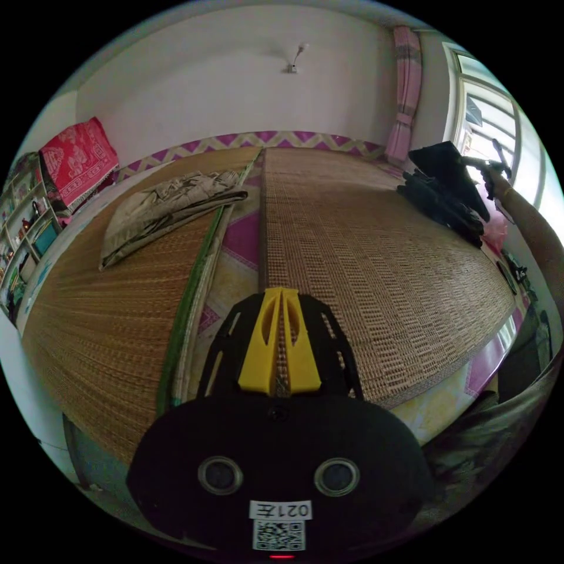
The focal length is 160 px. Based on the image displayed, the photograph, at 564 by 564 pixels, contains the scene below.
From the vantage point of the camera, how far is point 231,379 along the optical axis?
62 millimetres

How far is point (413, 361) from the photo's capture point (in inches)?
7.74

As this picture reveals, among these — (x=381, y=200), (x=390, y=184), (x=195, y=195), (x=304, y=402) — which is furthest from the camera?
(x=390, y=184)

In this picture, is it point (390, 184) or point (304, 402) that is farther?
point (390, 184)

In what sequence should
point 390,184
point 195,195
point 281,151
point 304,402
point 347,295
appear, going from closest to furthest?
1. point 304,402
2. point 347,295
3. point 195,195
4. point 390,184
5. point 281,151

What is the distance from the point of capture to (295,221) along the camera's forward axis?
0.408 metres

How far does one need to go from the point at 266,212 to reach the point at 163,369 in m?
0.422

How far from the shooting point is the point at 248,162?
2.852ft

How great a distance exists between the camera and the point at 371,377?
18.6 centimetres

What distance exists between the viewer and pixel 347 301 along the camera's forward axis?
0.262m

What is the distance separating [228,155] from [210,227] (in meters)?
1.299

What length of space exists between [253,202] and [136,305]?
0.451 metres

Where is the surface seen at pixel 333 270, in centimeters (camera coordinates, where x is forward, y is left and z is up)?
(30.5, -9.1, 3.1)

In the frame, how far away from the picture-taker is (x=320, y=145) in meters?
1.541

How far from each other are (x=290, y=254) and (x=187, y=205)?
0.322m

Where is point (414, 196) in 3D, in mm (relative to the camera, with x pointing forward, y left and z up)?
(599, -636, 446)

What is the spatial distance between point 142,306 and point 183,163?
65.19 inches

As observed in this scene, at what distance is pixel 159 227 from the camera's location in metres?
0.349

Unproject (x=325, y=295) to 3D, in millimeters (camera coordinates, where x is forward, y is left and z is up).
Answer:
(267, -66, -14)

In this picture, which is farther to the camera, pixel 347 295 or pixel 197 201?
pixel 197 201

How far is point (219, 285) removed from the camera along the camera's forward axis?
0.294m

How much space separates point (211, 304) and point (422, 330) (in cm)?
37.3
